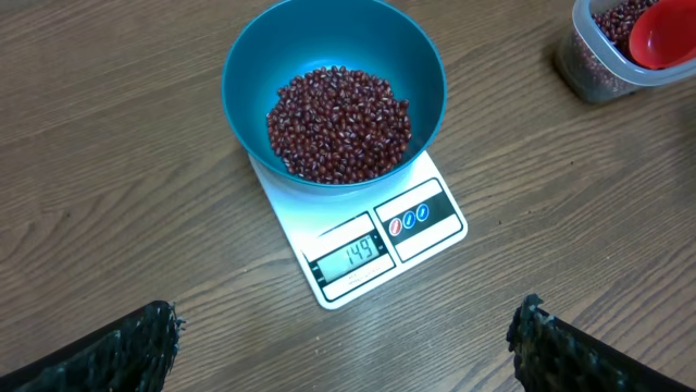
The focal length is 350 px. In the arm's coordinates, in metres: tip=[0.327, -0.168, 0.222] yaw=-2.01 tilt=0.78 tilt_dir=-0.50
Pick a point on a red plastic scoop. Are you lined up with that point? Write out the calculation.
Red plastic scoop: at (663, 33)
Spot straight below the gripper: (332, 318)
Gap right in the picture ≈ 0.312 m
Gap up in the picture ≈ 0.263 m
Picture right, in the arm's axes = (cos(yaw), sin(yaw)) = (cos(-2.01), sin(-2.01)) = (-0.425, -0.905)
Picture up, in the arm's axes = (-sin(yaw), cos(yaw)) = (0.905, -0.425)
Move = gap right * picture right + gap up * picture up = 0.312 * (-0.425, -0.905) + 0.263 * (0.905, -0.425) = (0.105, -0.394) m
Target = tip + move = (0.327, -0.168) + (0.105, -0.394) = (0.432, -0.562) m
Distance to move = sqrt(0.105^2 + (-0.394)^2) = 0.408 m
Lined up (within 0.02 m)? 0.408 >= 0.02, so no
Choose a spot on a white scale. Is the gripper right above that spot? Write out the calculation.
White scale: at (363, 233)
Spot straight below the gripper: (332, 318)
Gap right in the picture ≈ 0.025 m
Gap up in the picture ≈ 0.073 m
Picture right, in the arm's axes = (cos(yaw), sin(yaw)) = (cos(-2.01), sin(-2.01)) = (-0.425, -0.905)
Picture up, in the arm's axes = (-sin(yaw), cos(yaw)) = (0.905, -0.425)
Move = gap right * picture right + gap up * picture up = 0.025 * (-0.425, -0.905) + 0.073 * (0.905, -0.425) = (0.055, -0.054) m
Target = tip + move = (0.327, -0.168) + (0.055, -0.054) = (0.382, -0.222) m
Distance to move = sqrt(0.055^2 + (-0.054)^2) = 0.077 m
Lined up (within 0.02 m)? 0.077 >= 0.02, so no
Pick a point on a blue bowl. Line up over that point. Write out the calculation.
Blue bowl: at (310, 34)
Spot straight below the gripper: (332, 318)
Gap right in the picture ≈ -0.027 m
Gap up in the picture ≈ 0.239 m
Picture right, in the arm's axes = (cos(yaw), sin(yaw)) = (cos(-2.01), sin(-2.01)) = (-0.425, -0.905)
Picture up, in the arm's axes = (-sin(yaw), cos(yaw)) = (0.905, -0.425)
Move = gap right * picture right + gap up * picture up = -0.027 * (-0.425, -0.905) + 0.239 * (0.905, -0.425) = (0.228, -0.077) m
Target = tip + move = (0.327, -0.168) + (0.228, -0.077) = (0.555, -0.245) m
Distance to move = sqrt(0.228^2 + (-0.077)^2) = 0.241 m
Lined up before the move (within 0.02 m)? 0.241 >= 0.02, so no
